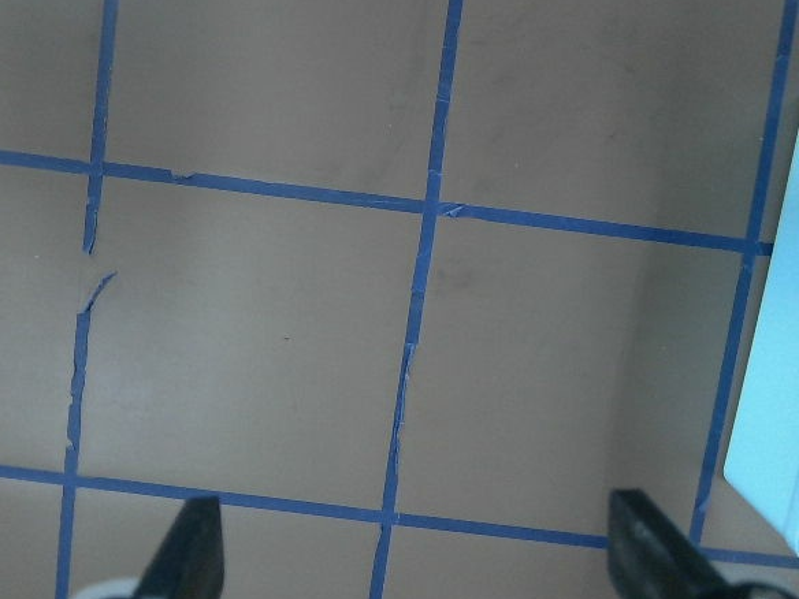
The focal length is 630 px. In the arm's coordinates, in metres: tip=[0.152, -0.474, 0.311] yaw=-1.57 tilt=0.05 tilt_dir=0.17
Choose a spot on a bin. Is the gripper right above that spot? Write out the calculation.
Bin: pixel (775, 415)
Where the gripper would land: (385, 336)
Offset right in the picture ≈ 0.263 m
Offset up in the picture ≈ -0.051 m
Picture right, in the arm's axes = (cos(yaw), sin(yaw)) = (cos(-1.57), sin(-1.57)) = (0.001, -1.000)
Picture up, in the arm's axes = (-sin(yaw), cos(yaw)) = (1.000, 0.001)
Move = offset right × picture right + offset up × picture up = 0.263 × (0.001, -1.000) + (-0.051) × (1.000, 0.001) = (-0.051, -0.263) m
New position = tip + move = (0.152, -0.474) + (-0.051, -0.263) = (0.101, -0.737) m
Distance to move = √((-0.051)² + (-0.263)²) = 0.268 m
Lined up (within 0.02 m)? 0.268 ≥ 0.02, so no
